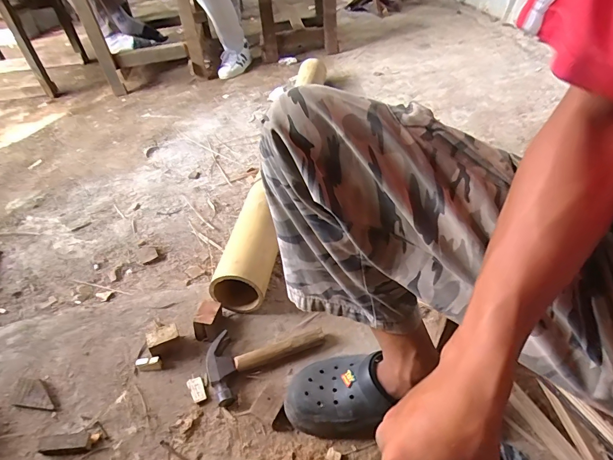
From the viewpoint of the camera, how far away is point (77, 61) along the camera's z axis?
196.1cm

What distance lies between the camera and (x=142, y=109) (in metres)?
1.512

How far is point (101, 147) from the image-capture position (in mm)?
1366

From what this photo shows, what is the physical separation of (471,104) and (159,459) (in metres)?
1.472

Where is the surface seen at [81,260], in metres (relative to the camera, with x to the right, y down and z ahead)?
(-0.596, 0.081, 0.955)

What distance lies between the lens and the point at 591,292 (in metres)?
0.345

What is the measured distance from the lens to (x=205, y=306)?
0.738 metres

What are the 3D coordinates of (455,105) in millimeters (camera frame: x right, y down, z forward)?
(562, -469, 1418)

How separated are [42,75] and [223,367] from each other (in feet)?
5.604

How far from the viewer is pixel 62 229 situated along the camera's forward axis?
1.042 m

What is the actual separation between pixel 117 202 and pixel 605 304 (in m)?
1.172

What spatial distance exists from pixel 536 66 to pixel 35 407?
6.735 feet

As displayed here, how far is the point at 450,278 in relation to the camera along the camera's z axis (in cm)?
39.3

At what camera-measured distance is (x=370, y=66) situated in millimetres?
1785

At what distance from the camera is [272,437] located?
0.595m

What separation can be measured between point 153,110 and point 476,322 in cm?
155.3

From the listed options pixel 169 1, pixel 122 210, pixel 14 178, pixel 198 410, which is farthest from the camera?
pixel 169 1

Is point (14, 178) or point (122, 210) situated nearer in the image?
point (122, 210)

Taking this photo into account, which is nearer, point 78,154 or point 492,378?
point 492,378

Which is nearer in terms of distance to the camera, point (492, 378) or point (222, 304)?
point (492, 378)

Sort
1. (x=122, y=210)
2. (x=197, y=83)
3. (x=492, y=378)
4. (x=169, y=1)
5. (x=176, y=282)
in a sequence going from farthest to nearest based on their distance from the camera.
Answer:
(x=169, y=1)
(x=197, y=83)
(x=122, y=210)
(x=176, y=282)
(x=492, y=378)

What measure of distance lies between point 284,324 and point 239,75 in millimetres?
1456

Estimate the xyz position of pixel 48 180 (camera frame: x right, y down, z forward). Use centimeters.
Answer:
(-87.7, -16.9, 122.0)
